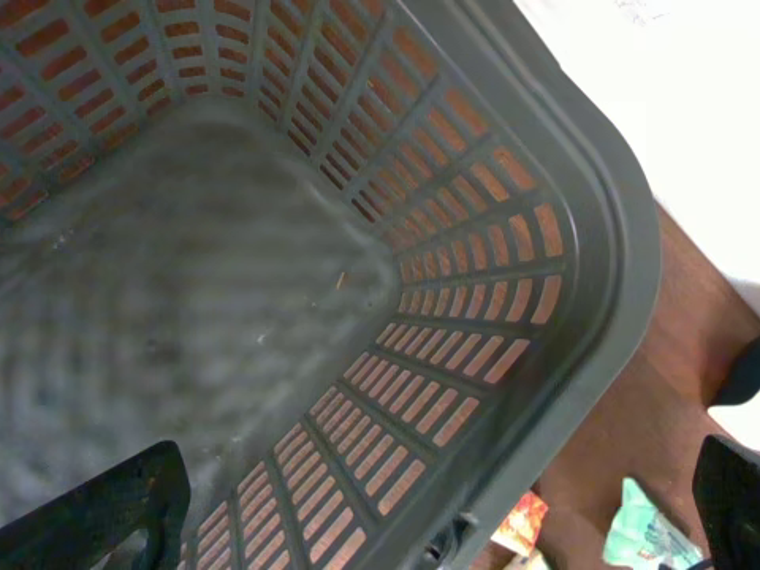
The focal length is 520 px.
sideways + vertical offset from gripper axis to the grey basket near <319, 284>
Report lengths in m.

left: 0.103 / down: 0.111

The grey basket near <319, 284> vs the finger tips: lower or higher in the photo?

higher

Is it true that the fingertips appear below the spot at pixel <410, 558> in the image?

no

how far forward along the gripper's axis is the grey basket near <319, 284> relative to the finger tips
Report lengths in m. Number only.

0.308

